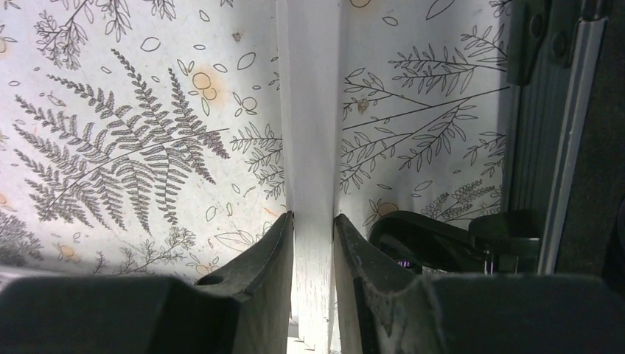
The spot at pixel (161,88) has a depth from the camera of 152 mm.
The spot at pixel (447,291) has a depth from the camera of 32 mm.
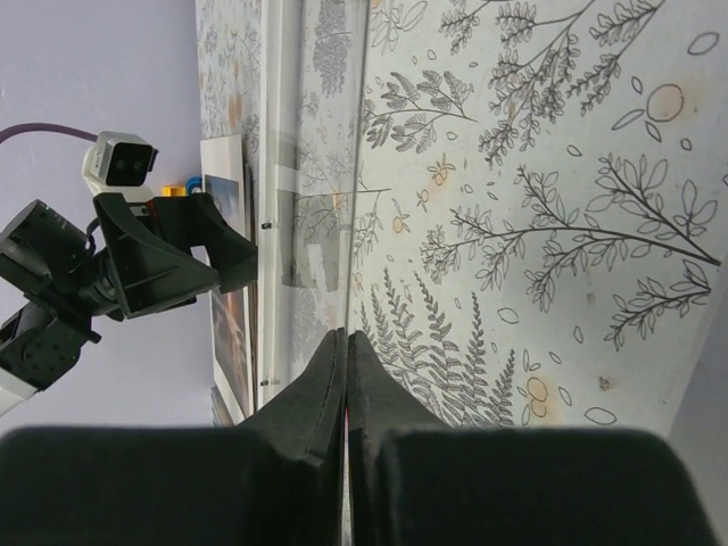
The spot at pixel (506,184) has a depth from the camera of 172 mm.
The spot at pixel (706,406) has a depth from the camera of 117 mm.
